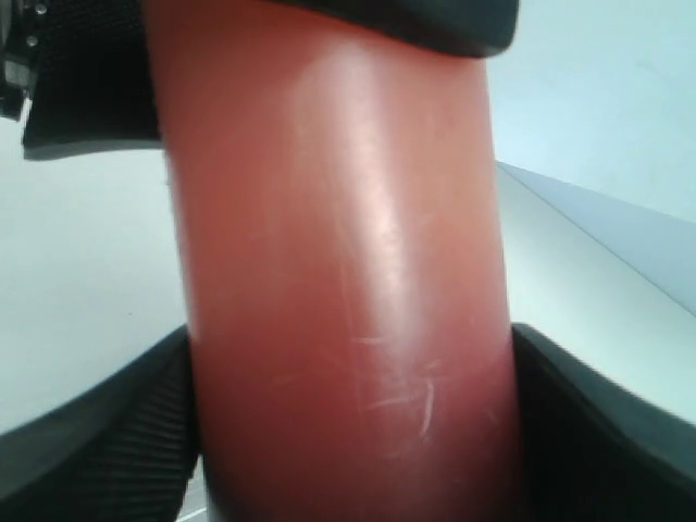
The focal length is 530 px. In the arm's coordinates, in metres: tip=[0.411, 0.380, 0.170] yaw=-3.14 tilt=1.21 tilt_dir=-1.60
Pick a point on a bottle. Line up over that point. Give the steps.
Bottle: at (343, 283)
Where the gripper would land: (353, 389)
Gap right in the image ≈ -0.006 m
Gap up in the image ≈ -0.010 m (as if seen from straight overhead; perspective puts the point's pixel above the landing spot)
Image right, in the arm's axes = (cos(yaw), sin(yaw)) = (cos(-3.14), sin(-3.14)) = (-1.000, -0.002)
Image up, in the arm's axes = (-sin(yaw), cos(yaw)) = (0.002, -1.000)
Move = gap right × image right + gap up × image up = -0.006 × (-1.000, -0.002) + (-0.010) × (0.002, -1.000) = (0.006, 0.010) m
Goal = tip + move = (0.411, 0.380) + (0.006, 0.010) = (0.417, 0.390) m
Distance to move = √(0.006² + 0.010²) = 0.012 m
Already lined up (within 0.02 m)? 0.012 < 0.02, so yes
